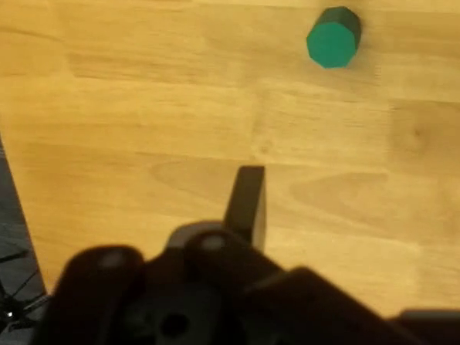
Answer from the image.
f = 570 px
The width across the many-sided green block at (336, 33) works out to 3.7 cm.
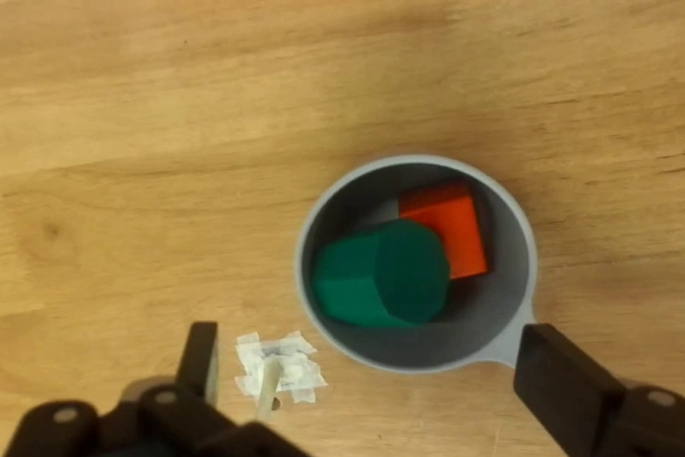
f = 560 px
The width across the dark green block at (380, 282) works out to 5.1 cm.
